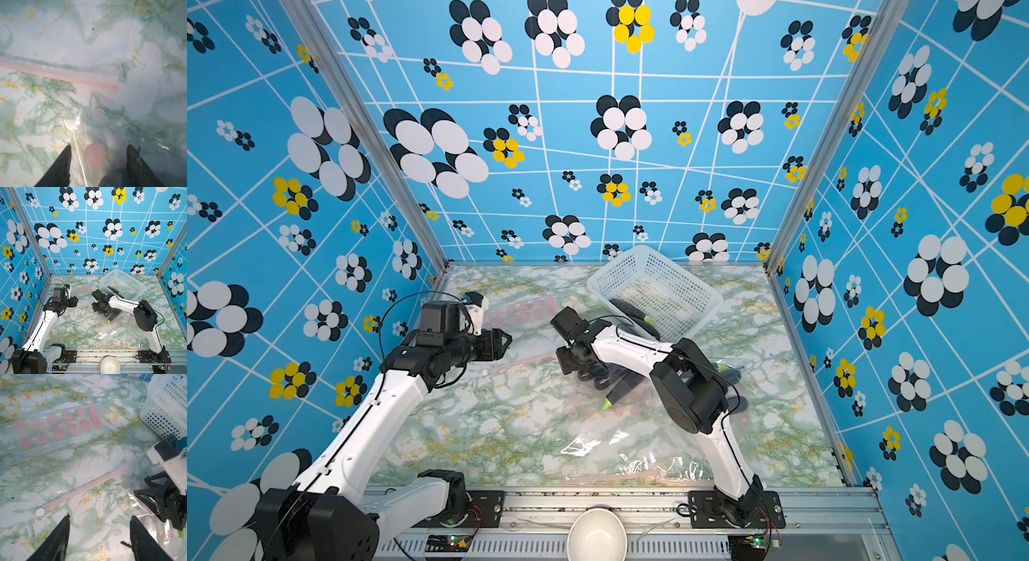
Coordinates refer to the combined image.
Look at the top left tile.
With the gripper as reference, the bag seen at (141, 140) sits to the right.
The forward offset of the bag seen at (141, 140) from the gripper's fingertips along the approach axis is 22 mm.
